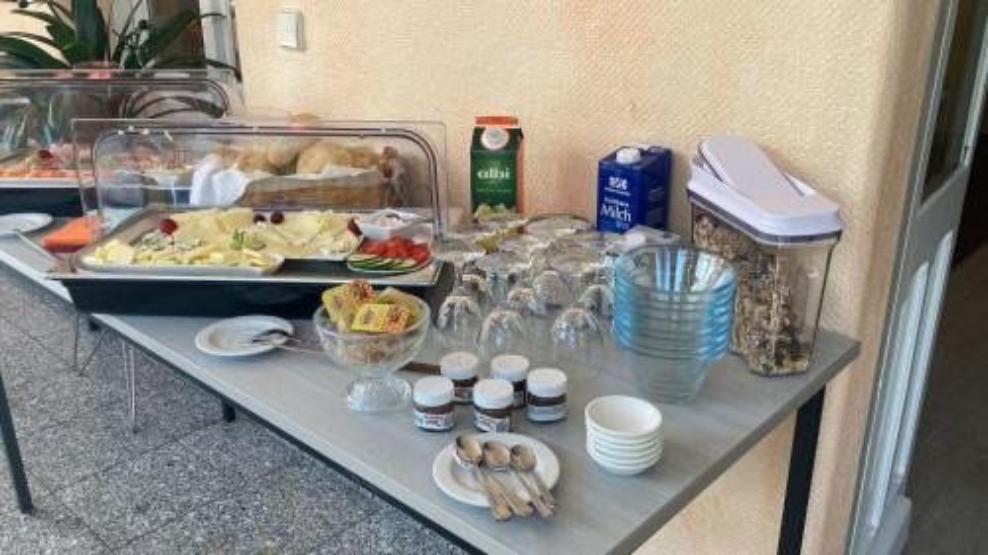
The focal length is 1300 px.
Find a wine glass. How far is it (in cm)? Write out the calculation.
Position in the image: (576, 317)
Endpoints: (574, 245), (579, 376)
Size in pixels = √((579 − 574)² + (376 − 245)²) = 131 px
Physical size ≈ 15.2 cm
Depth = focal length × physical size ÷ size in pixels = 1300 × 15.2 ÷ 131 = 150.8 cm
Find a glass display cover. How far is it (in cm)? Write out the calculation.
Position in the image: (263, 164)
Endpoints: (82, 164), (441, 168)
Size in pixels = √((441 − 82)² + (168 − 164)²) = 359 px
Physical size ≈ 53.4 cm
Depth = focal length × physical size ÷ size in pixels = 1300 × 53.4 ÷ 359 = 193.4 cm
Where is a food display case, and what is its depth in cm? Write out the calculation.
Position in the image: (253, 216)
Endpoints: (52, 275), (443, 196)
Size in pixels = √((443 − 52)² + (275 − 196)²) = 399 px
Physical size ≈ 56.8 cm
Depth = focal length × physical size ÷ size in pixels = 1300 × 56.8 ÷ 399 = 185.1 cm
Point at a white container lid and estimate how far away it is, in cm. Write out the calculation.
Position in the image: (759, 194)
Endpoints: (694, 160), (838, 237)
Size in pixels = √((838 − 694)² + (237 − 160)²) = 163 px
Physical size ≈ 18.7 cm
Depth = focal length × physical size ÷ size in pixels = 1300 × 18.7 ÷ 163 = 149.1 cm
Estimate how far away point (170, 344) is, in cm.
156.3
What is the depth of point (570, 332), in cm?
150.6
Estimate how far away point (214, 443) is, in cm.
240.3
